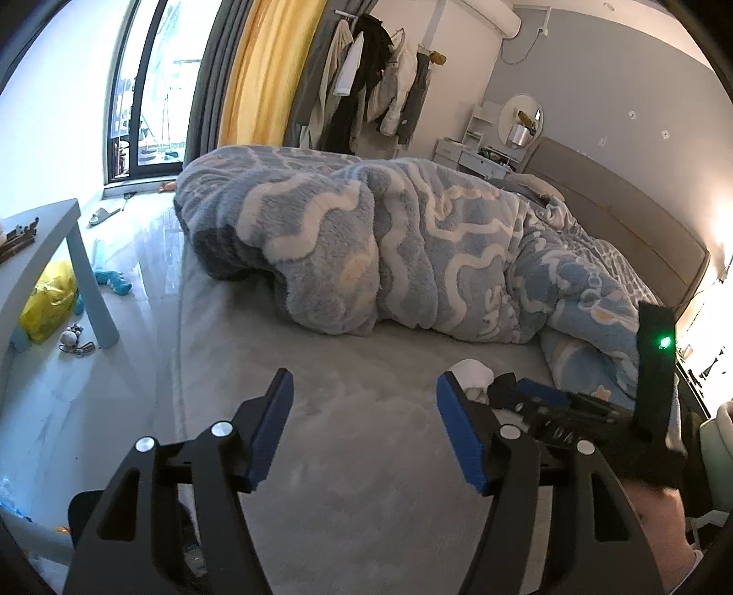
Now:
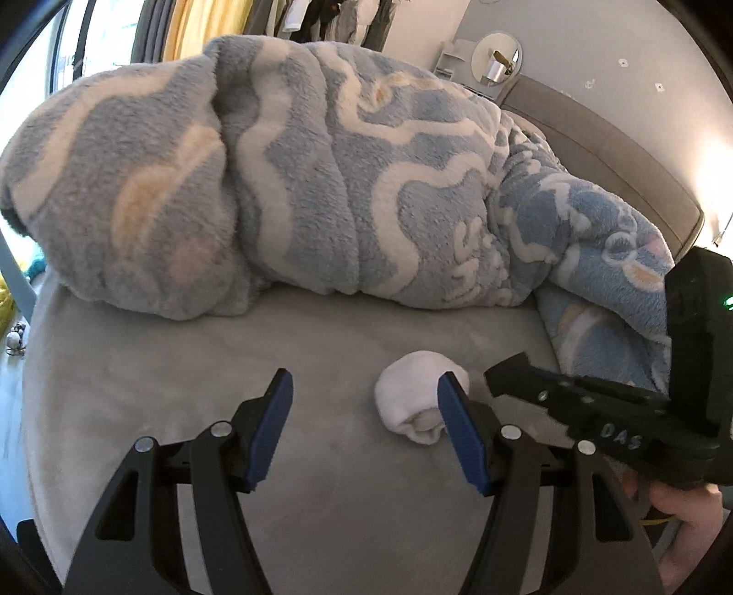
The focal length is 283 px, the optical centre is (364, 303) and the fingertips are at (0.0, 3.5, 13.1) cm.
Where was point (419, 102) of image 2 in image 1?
[467, 210]
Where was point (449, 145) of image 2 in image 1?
[483, 240]
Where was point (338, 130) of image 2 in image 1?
[426, 234]
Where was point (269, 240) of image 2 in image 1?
[395, 295]
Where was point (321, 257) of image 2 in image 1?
[421, 306]
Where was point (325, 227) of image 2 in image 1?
[425, 290]
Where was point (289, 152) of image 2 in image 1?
[409, 250]
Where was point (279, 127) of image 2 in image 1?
[403, 235]
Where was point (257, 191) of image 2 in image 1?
[392, 268]
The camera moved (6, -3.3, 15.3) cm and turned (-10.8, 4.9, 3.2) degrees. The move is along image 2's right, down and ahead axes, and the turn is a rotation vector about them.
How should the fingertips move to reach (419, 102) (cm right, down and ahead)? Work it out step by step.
Match in image 1: (467, 210)
Lens distortion: too large to triangulate
Estimated depth ≈ 20.2 cm
Right of the camera ≈ 5.0 cm
Down from the camera ≈ -18.0 cm
Offset = (right, down, depth) - fingertips = (5.0, -18.0, 20.2) - (0.0, 3.5, 13.1) = (5.0, -21.5, 7.1) cm
Would the fingertips close on that exact spot? no
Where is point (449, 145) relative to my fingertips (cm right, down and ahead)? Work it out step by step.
Match in image 1: (483, 240)
Lens distortion: too large to triangulate
Estimated depth ≈ 20.2 cm
Right of the camera ≈ 7.1 cm
Down from the camera ≈ -13.2 cm
Offset = (right, down, depth) - fingertips = (7.1, -13.2, 20.2) - (0.0, 3.5, 13.1) = (7.1, -16.7, 7.1) cm
Would the fingertips close on that exact spot? no
